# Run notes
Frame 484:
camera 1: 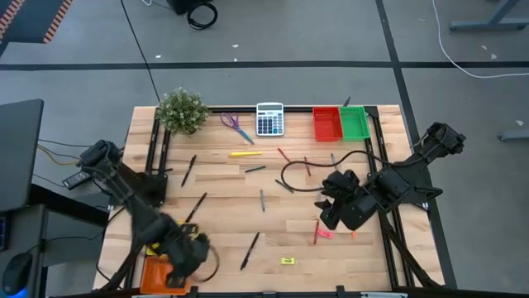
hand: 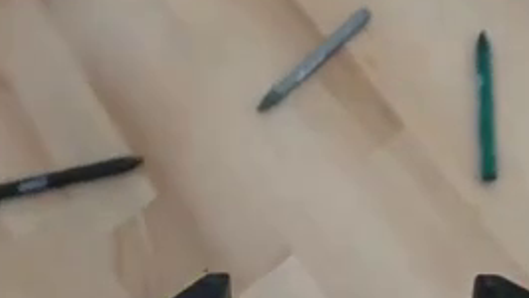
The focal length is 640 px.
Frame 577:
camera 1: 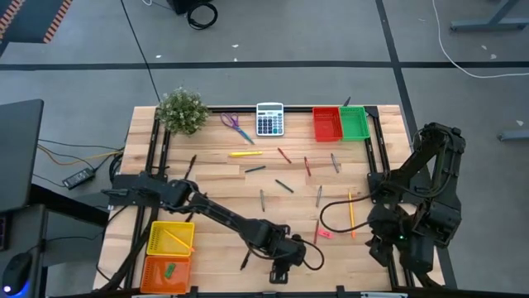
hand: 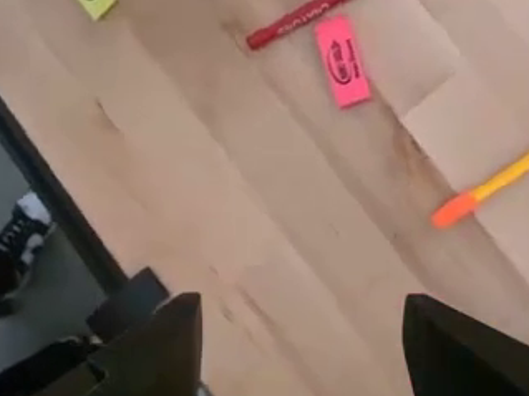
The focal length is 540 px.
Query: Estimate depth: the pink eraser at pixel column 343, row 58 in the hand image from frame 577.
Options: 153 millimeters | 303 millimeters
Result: 303 millimeters
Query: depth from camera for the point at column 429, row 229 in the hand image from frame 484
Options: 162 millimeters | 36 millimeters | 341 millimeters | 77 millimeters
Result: 341 millimeters
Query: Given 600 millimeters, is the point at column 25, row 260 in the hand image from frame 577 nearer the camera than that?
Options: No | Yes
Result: No
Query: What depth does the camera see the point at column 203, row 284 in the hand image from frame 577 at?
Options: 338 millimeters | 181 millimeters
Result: 338 millimeters
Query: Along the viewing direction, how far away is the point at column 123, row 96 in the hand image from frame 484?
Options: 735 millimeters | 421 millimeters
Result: 421 millimeters
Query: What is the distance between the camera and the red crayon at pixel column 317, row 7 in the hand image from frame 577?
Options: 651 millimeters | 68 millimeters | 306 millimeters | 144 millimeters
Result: 306 millimeters
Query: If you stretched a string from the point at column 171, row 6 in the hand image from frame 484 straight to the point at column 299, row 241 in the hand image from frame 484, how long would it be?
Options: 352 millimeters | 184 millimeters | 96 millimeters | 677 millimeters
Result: 184 millimeters
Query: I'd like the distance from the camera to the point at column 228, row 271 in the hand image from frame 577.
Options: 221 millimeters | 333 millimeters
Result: 333 millimeters
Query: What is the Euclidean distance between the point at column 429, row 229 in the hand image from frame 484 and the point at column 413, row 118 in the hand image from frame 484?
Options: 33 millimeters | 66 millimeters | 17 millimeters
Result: 66 millimeters
